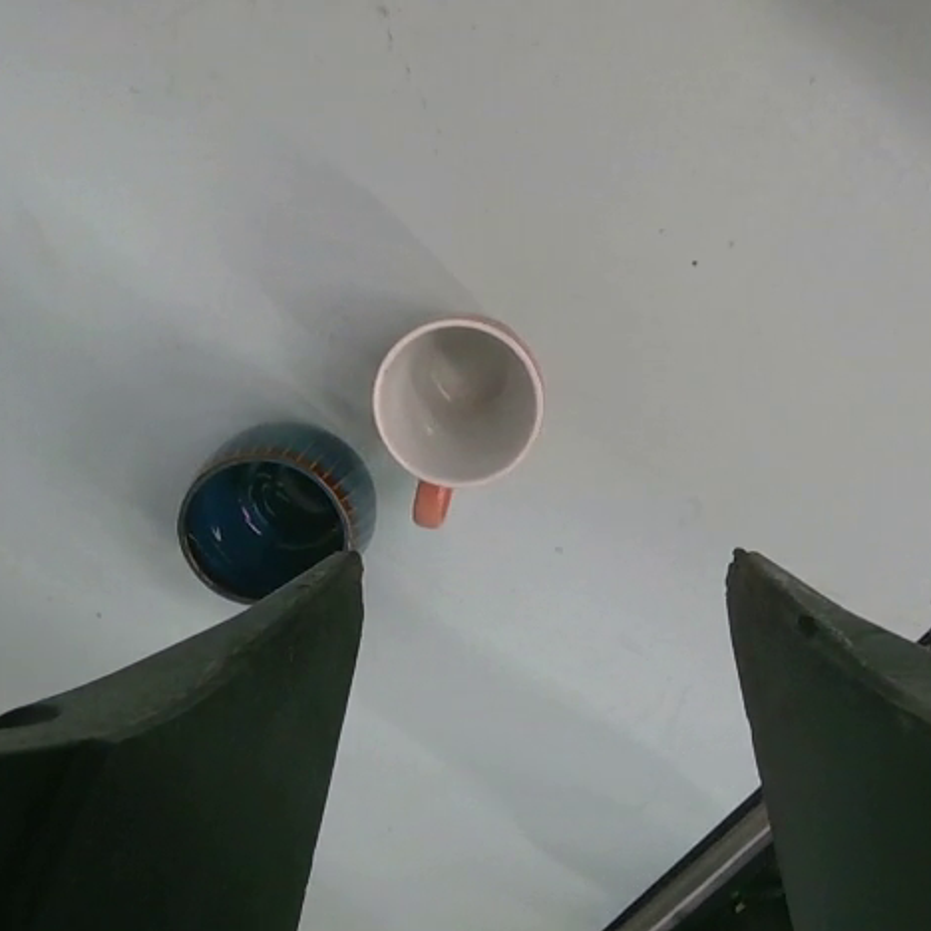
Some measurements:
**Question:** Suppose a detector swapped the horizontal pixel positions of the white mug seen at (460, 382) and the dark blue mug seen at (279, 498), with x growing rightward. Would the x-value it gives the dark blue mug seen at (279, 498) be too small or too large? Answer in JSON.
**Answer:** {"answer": "too large"}

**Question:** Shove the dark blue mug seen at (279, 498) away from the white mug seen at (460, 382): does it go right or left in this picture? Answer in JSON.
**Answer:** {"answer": "left"}

